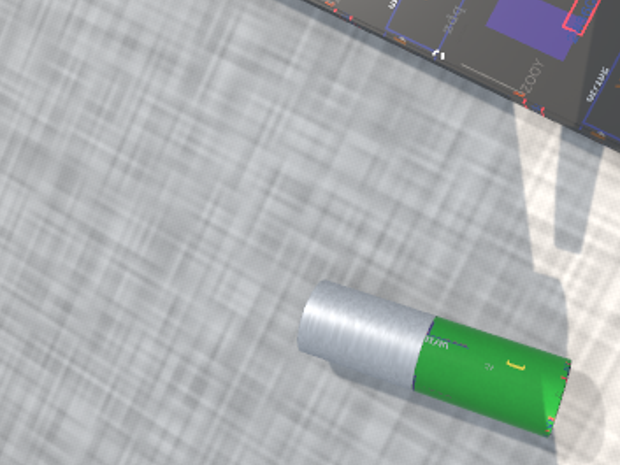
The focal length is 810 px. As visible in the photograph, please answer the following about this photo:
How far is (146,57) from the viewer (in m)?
0.254

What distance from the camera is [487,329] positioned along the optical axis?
0.722ft

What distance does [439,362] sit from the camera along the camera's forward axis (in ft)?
0.668

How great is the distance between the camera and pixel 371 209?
0.757ft

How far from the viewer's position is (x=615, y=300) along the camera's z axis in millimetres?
209

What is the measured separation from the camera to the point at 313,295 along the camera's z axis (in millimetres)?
217

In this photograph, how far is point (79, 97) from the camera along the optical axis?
262 millimetres

